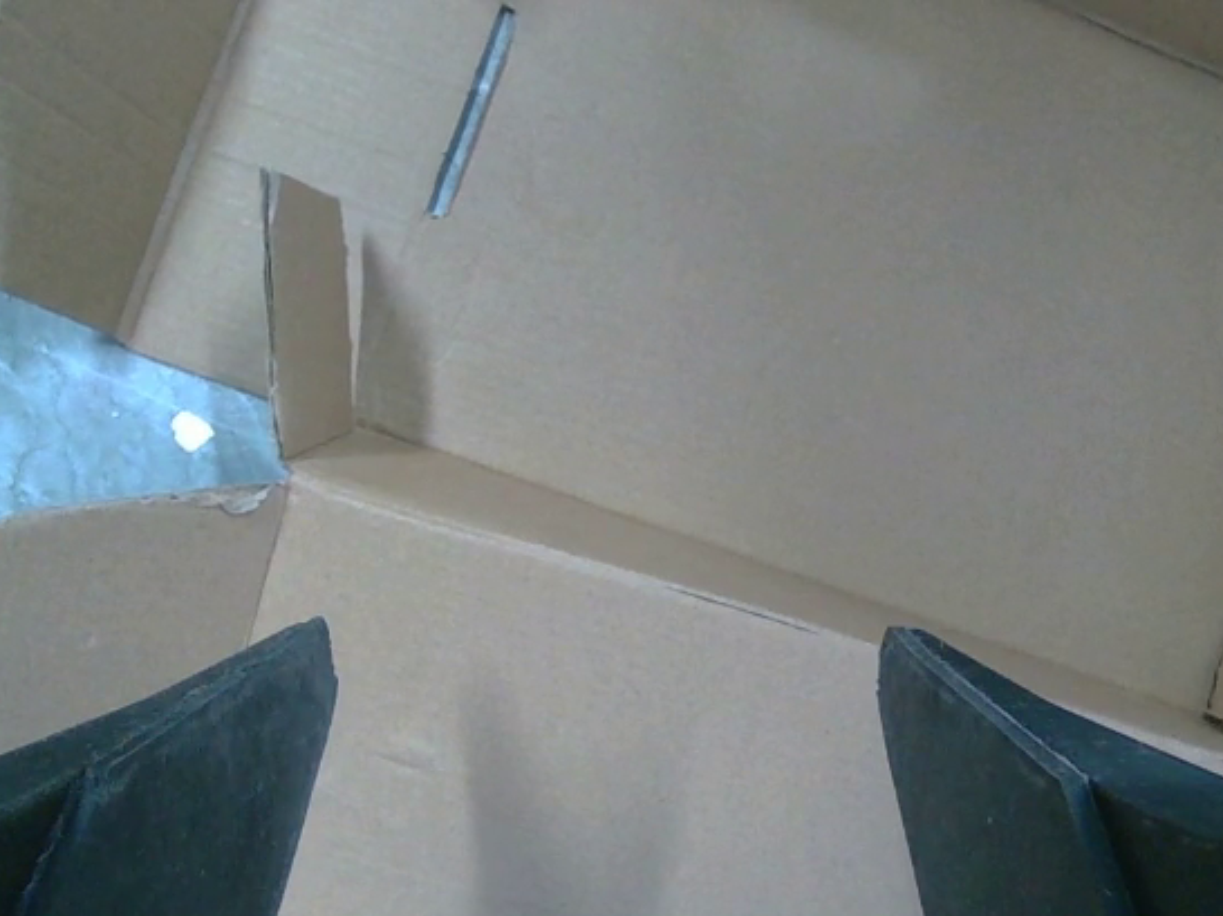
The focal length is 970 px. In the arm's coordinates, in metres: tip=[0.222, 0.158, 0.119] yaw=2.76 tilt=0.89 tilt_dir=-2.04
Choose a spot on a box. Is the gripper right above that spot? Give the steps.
Box: pixel (977, 319)
Going straight down, the gripper lands at: (588, 625)
Error right in the picture ≈ 0.111 m
Error up in the picture ≈ 0.081 m
Picture right, in the arm's axes = (cos(yaw), sin(yaw)) = (cos(2.76), sin(2.76)) = (-0.928, 0.372)
Picture up, in the arm's axes = (-sin(yaw), cos(yaw)) = (-0.372, -0.928)
Move = error right × picture right + error up × picture up = 0.111 × (-0.928, 0.372) + 0.081 × (-0.372, -0.928) = (-0.133, -0.034) m
Goal = tip + move = (0.222, 0.158) + (-0.133, -0.034) = (0.089, 0.124) m
Length of the move = √((-0.133)² + (-0.034)²) = 0.137 m
Lined up (within 0.02 m)? 0.137 ≥ 0.02, so no
